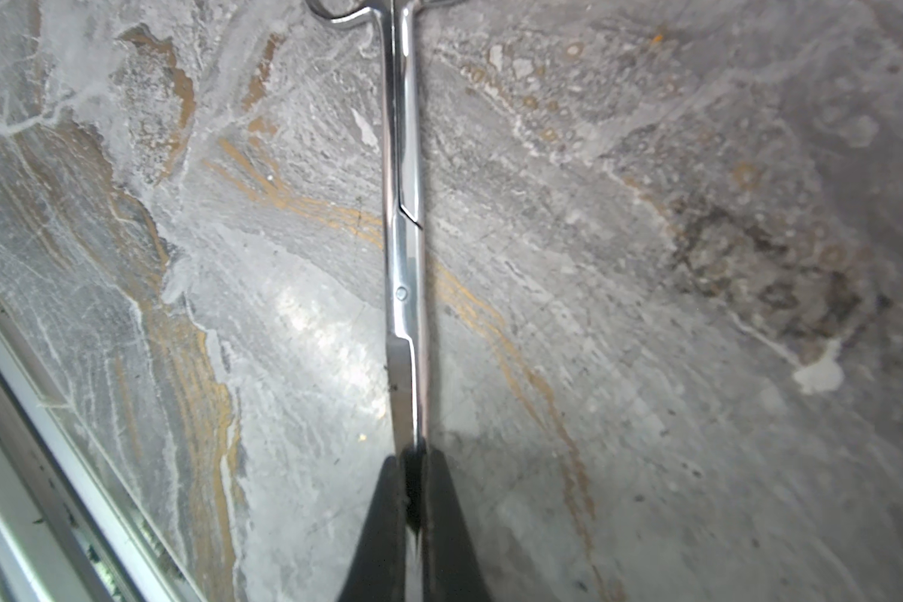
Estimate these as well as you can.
Q: In the wrist-mounted camera's picture, how far above or below the tool's aim does the scissors at pixel x=421, y=467 appear? (Unit: meters) Just the number. Positive means up.
A: 0.001
Q: What's the lateral misalignment of the scissors at pixel x=421, y=467 relative to the jaws? (Unit: meters) Just the number. Use signs: + is right.
A: 0.004
